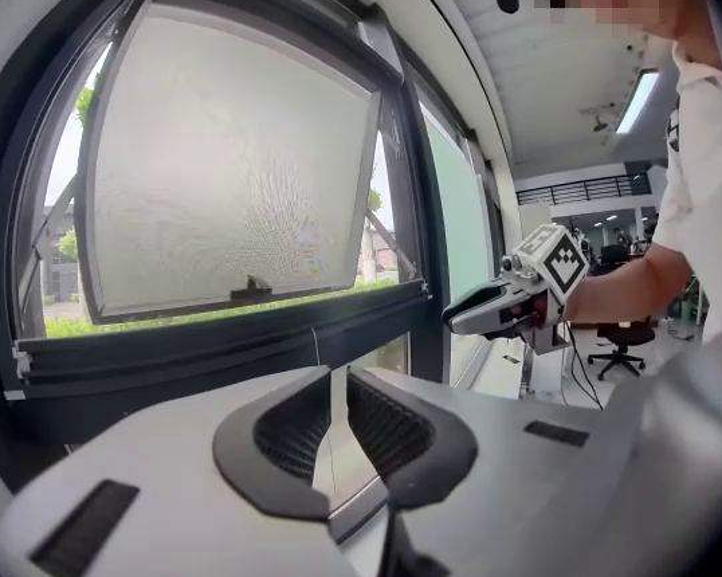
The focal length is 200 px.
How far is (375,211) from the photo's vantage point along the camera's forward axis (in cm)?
72.2

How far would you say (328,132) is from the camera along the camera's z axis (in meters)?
0.541

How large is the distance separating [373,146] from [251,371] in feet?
2.550

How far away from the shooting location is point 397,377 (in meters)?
0.093

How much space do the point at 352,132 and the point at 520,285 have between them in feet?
2.321

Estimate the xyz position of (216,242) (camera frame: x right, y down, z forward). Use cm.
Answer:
(-36.1, -11.2, 42.6)

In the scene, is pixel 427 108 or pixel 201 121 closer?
pixel 201 121

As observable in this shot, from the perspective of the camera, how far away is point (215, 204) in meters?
0.394

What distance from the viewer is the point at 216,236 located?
0.422m

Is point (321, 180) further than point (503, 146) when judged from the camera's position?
No

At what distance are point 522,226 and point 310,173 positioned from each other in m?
3.091

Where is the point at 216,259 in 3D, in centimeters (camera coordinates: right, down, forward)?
(-36.6, -6.9, 43.8)

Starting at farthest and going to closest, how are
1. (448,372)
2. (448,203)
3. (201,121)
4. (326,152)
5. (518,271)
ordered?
(448,203) → (448,372) → (326,152) → (201,121) → (518,271)

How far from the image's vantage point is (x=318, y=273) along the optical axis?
2.256 feet

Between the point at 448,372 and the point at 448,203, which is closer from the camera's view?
the point at 448,372

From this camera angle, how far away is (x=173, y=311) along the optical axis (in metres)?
0.368

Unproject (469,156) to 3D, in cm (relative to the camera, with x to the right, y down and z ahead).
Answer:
(120.8, -140.1, 182.5)

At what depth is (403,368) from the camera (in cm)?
73.0

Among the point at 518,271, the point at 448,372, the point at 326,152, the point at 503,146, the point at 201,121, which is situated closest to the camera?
the point at 518,271

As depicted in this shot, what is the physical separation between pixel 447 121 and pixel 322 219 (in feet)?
5.807

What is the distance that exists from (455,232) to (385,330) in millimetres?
997

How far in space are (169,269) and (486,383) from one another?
167.2cm

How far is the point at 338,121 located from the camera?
0.551 m
